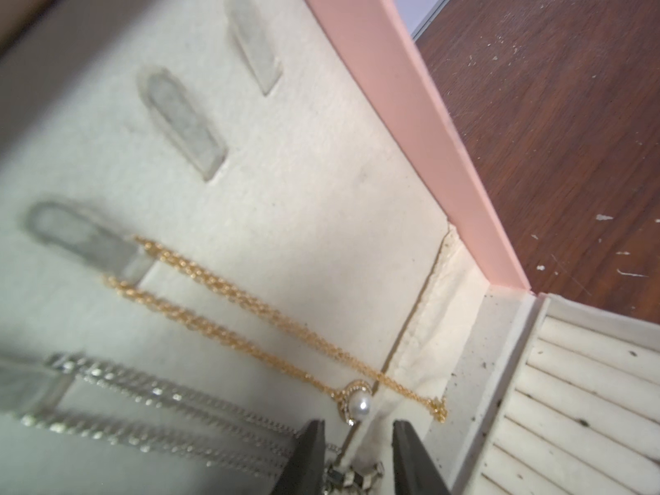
the bead @ x=360, y=397 separation from fingertips: 0.008 m
